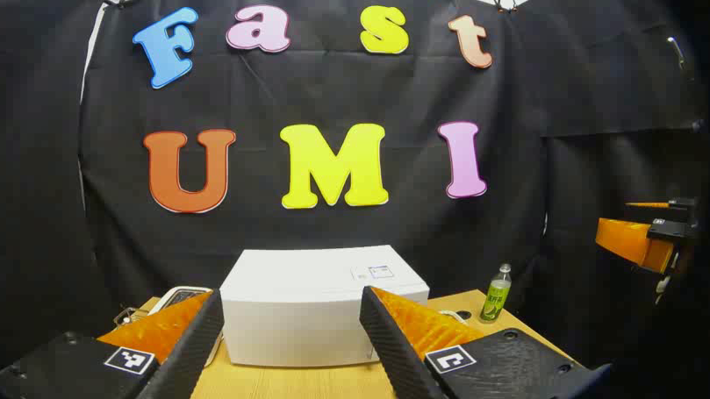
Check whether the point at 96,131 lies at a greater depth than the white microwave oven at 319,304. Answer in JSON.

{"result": true}

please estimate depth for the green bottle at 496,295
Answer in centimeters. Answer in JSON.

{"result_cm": 62.3}

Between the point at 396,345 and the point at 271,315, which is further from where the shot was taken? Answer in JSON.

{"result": "point at 271,315"}

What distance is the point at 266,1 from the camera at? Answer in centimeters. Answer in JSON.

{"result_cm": 72.2}

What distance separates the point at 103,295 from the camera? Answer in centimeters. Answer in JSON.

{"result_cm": 62.3}

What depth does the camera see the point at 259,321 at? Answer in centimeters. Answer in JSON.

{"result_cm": 43.7}

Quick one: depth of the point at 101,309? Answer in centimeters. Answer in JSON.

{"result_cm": 60.3}

